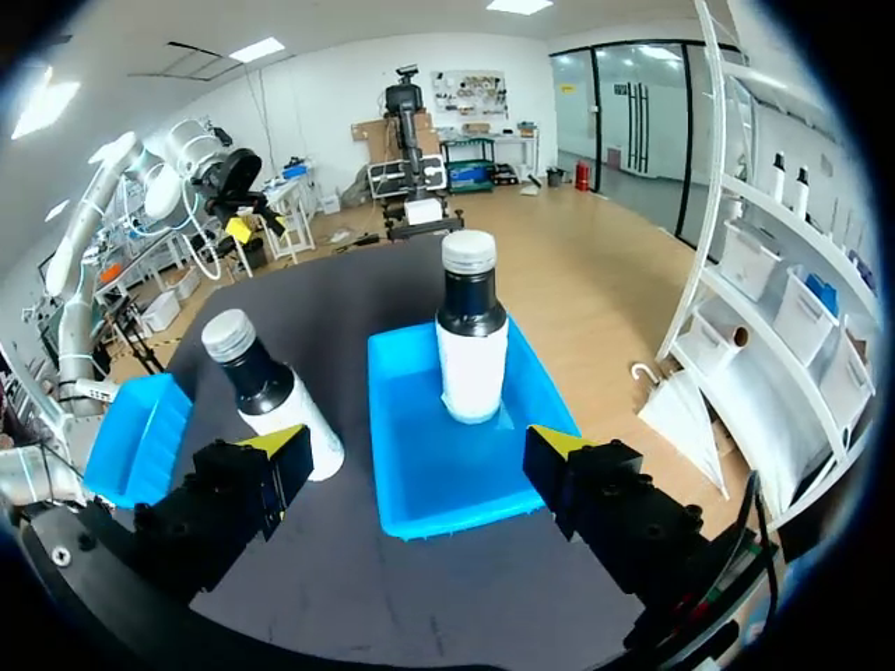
### Am I right that the cap @ (467, 250) is wider than 2cm?
Yes.

### I want to know how far the cap @ (467, 250) is from the camera.
About 20cm.

